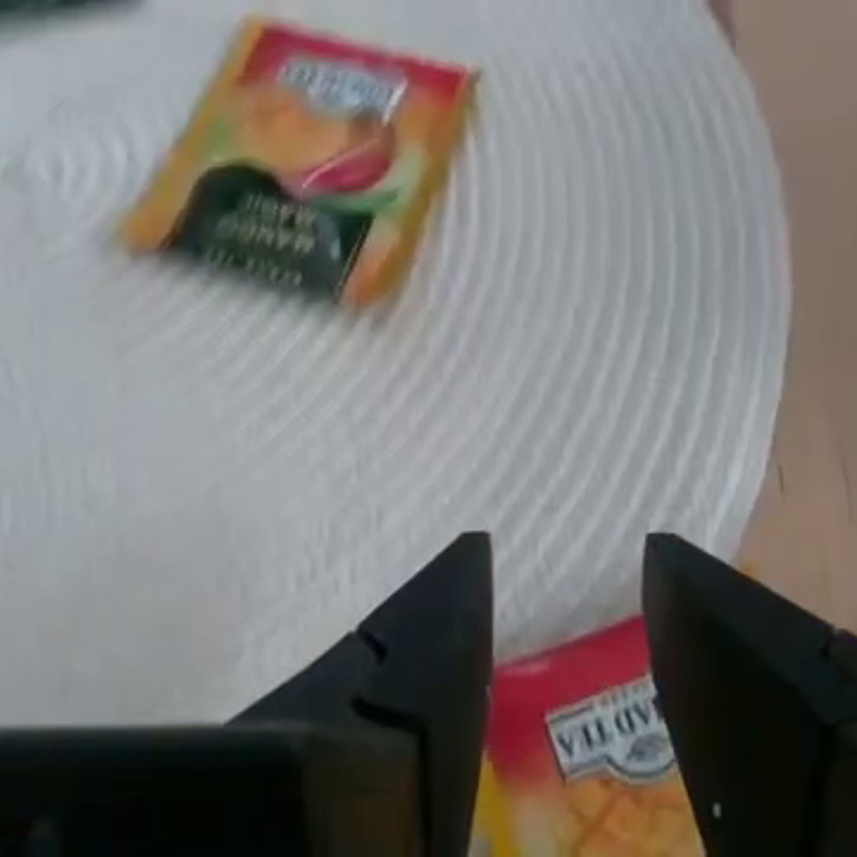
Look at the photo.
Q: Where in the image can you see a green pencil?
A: This image doesn't seem to have a green pencil in it.
